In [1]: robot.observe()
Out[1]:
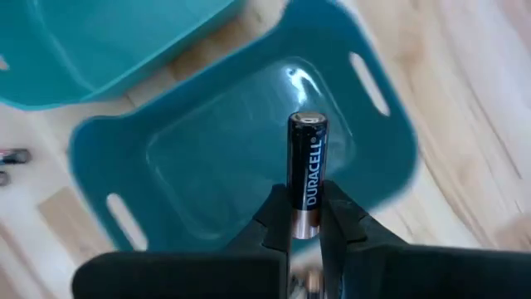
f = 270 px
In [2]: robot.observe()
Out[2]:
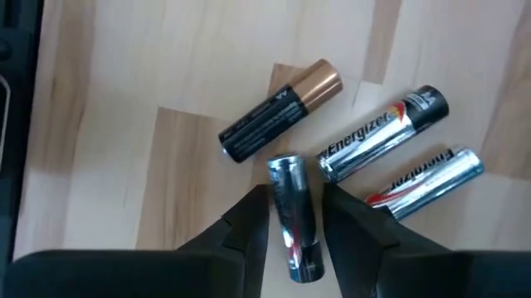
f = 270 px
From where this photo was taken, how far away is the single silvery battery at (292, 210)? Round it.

4 inches.

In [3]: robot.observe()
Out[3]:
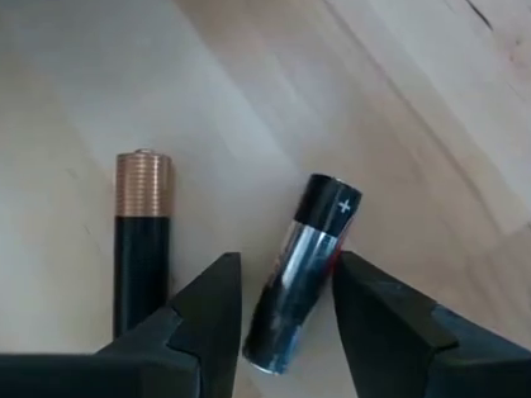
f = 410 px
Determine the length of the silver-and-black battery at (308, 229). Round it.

2 inches.

